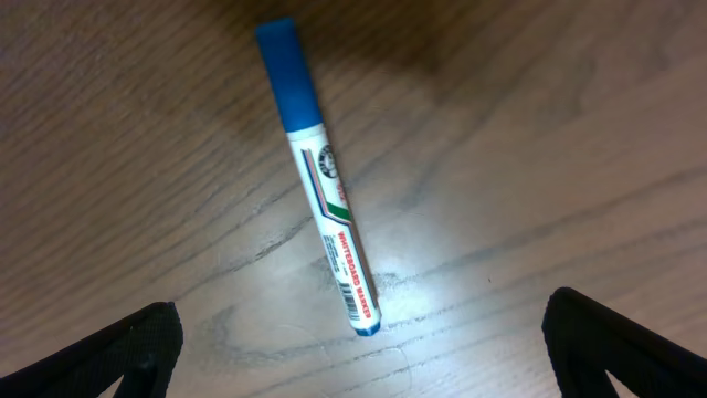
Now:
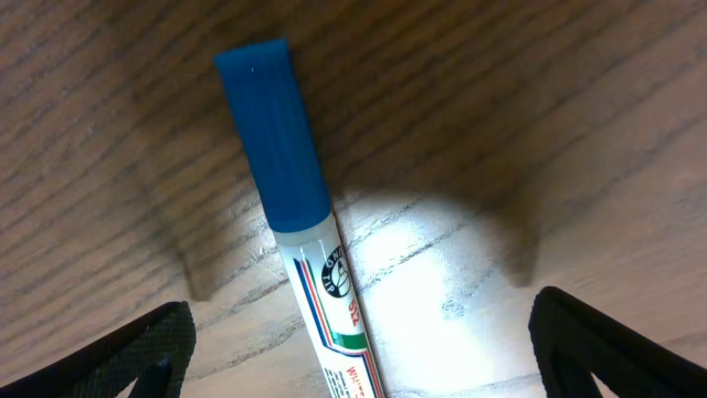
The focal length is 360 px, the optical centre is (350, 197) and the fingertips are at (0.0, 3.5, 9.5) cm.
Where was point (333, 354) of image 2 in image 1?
[328, 221]
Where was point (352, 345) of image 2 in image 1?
[341, 216]
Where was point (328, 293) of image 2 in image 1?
[323, 174]
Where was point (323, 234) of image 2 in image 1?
[317, 133]
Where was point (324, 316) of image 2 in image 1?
[321, 192]
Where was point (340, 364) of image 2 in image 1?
[333, 229]
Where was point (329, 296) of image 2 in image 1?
[324, 177]
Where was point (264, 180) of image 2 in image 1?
[280, 98]
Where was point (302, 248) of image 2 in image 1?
[305, 141]
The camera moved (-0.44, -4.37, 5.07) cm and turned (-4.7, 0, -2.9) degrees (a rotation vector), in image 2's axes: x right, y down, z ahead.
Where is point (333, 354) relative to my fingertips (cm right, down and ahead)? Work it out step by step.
Same point in image 1: (328, 221)
Lens distortion: small
With the camera's turn undone = (328, 221) rotated by (4.7, 0, 2.9) degrees = (328, 190)
Disparity in y = 190 − 354 = -164 px
Pixels from centre = 190 − 197 = -7 px
Depth = (focal length × move down − pixels from centre × move ahead) / disparity = (360 × (-4.37) − (-7) × 5.07) / (-164) = (-1573.2 − (-35.49)) / (-164) = -1537.71 / (-164) = 9.4 cm
Right of the camera = (x − centre x) × depth / focal length = (333 − 350) × 9.4 / 360 = -0.4 cm
Down from the camera = (y − centre y) × depth / focal length = (354 − 197) × 9.4 / 360 = 4.1 cm
Offset = (right, down, depth) − fingertips = (-0.4, 4.1, 9.4) − (0.0, 3.5, 9.5) = (-0.4, 0.6, -0.1) cm
Between the fingers? yes
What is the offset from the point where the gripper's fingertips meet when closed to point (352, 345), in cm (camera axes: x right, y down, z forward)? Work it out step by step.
Same point in image 1: (341, 216)
Lens distortion: small
With the camera's turn undone = (341, 216) rotated by (4.7, 0, 2.9) degrees = (341, 186)
Disparity in y = 186 − 345 = -159 px
Pixels from centre = 186 − 197 = -11 px
Depth = (focal length × move down − pixels from centre × move ahead) / disparity = (360 × (-4.37) − (-11) × 5.07) / (-159) = (-1573.2 − (-55.77)) / (-159) = -1517.43 / (-159) = 9.5 cm
Right of the camera = (x − centre x) × depth / focal length = (352 − 350) × 9.5 / 360 = 0.1 cm
Down from the camera = (y − centre y) × depth / focal length = (345 − 197) × 9.5 / 360 = 3.9 cm
Offset = (right, down, depth) − fingertips = (0.1, 3.9, 9.5) − (0.0, 3.5, 9.5) = (0.1, 0.4, 0.0) cm
Between the fingers? yes
